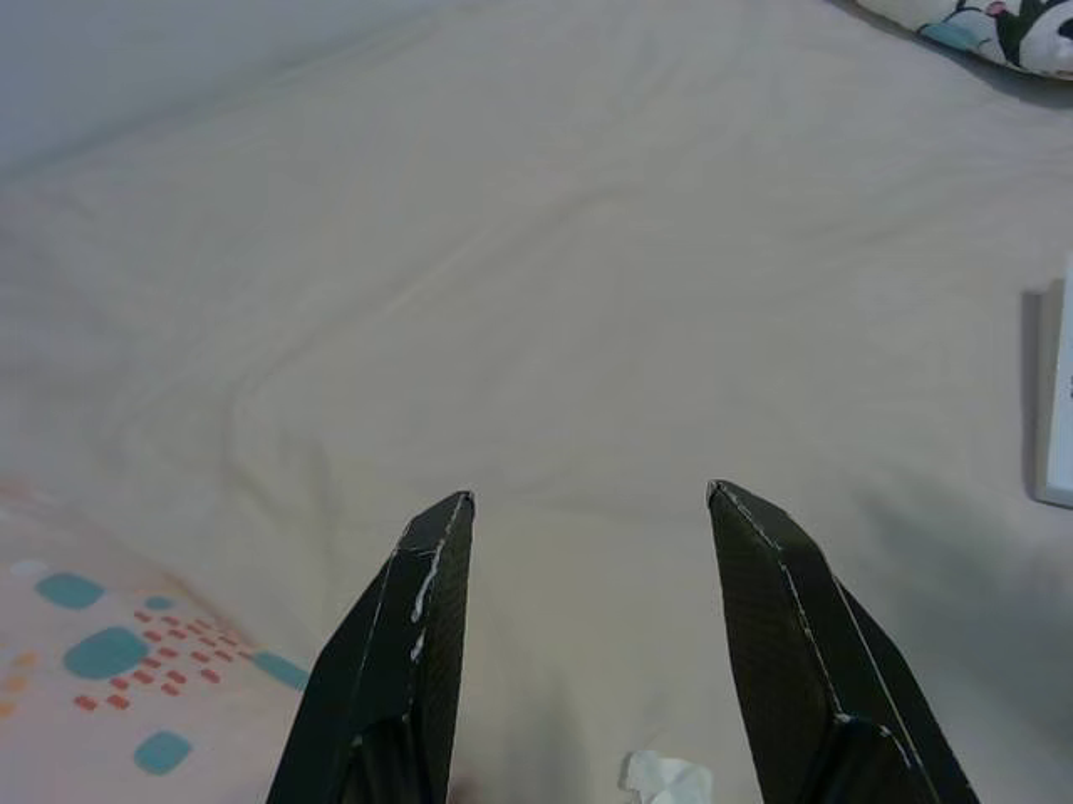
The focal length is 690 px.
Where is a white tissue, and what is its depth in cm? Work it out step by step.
Position in the image: (654, 778)
Edge pixels: (624, 777), (711, 777)
Size in pixels = 711 - 624 = 87 px
True size ≈ 3.5 cm
Distance = focal length · true size / size in pixels = 690 · 3.5 / 87 = 27.8 cm
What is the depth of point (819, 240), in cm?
44.6
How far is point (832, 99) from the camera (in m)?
0.529
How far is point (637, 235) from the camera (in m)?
0.478
